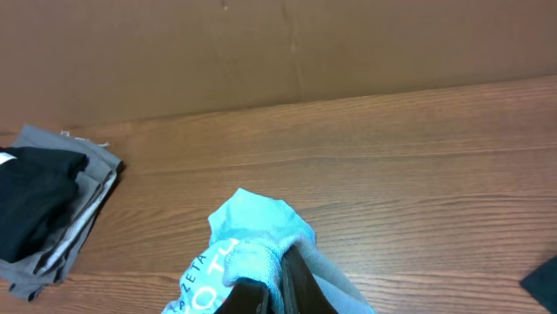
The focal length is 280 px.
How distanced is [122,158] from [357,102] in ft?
1.850

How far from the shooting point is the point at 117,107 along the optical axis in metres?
0.698

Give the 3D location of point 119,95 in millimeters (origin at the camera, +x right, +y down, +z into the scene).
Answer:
(-370, -142, 663)

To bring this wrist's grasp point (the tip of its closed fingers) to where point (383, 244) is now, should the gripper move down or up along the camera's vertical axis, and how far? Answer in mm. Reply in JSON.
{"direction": "down", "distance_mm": 108}

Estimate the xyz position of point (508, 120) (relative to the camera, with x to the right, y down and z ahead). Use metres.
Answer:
(0.444, -0.066, 0.532)

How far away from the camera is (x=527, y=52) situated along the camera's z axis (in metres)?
0.547

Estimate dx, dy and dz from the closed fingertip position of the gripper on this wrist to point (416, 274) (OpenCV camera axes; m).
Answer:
(0.211, 0.143, 0.326)

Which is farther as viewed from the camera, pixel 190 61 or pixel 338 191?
pixel 190 61

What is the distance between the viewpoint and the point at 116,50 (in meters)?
0.555

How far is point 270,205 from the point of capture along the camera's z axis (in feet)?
1.685

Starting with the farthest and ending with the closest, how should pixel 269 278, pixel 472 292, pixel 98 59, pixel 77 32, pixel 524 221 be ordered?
pixel 98 59 → pixel 77 32 → pixel 524 221 → pixel 472 292 → pixel 269 278

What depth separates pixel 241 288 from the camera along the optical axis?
0.063m

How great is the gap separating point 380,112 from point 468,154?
7.16 inches

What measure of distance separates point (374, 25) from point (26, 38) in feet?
2.160

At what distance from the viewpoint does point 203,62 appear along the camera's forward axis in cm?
58.0

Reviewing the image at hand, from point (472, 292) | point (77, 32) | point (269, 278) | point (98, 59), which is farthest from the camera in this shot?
point (98, 59)

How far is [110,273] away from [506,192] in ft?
2.313

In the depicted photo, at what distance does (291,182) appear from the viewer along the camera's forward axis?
0.548 m

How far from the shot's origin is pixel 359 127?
0.589 m

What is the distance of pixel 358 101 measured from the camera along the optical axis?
630 millimetres

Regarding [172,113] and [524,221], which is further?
[172,113]

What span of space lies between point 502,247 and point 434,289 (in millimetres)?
124

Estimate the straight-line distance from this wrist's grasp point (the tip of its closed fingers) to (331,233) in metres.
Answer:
0.408

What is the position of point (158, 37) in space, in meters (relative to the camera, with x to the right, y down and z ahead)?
(-0.222, -0.223, 0.531)

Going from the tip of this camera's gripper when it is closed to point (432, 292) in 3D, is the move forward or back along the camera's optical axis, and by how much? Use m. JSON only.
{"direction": "forward", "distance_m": 0.310}

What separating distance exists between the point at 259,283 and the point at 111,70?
26.35 inches

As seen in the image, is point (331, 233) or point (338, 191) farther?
point (338, 191)
